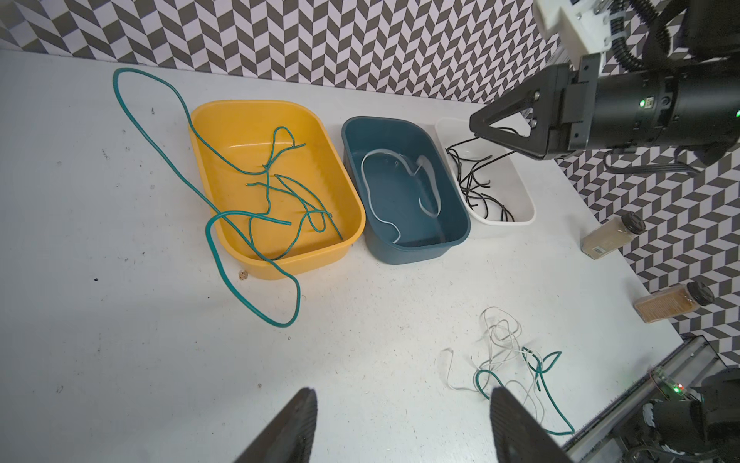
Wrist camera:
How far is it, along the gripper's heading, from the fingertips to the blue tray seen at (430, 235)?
352 mm
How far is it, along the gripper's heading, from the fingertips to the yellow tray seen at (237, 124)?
367 mm
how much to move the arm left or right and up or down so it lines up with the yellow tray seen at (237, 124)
left: 236 mm, then up: 75 mm
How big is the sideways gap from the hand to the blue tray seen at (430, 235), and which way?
right: 61 mm
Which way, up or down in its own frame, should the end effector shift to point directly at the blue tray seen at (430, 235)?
down
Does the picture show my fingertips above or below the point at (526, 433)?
above
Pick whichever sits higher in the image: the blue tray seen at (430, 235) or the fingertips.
the blue tray seen at (430, 235)
